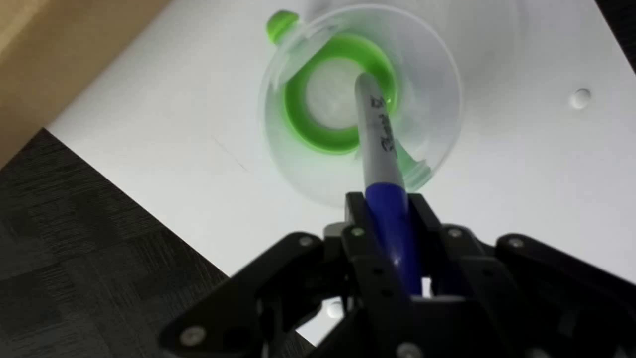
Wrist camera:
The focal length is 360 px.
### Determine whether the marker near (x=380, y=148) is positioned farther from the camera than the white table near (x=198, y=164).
No.

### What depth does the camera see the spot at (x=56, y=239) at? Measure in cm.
~86.5 cm.

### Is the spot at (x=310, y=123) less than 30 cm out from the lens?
Yes.

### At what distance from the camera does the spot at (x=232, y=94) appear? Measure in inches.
~8.7 in.

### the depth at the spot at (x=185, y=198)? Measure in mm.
~236 mm.

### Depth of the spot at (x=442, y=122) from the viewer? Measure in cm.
~24.0 cm.

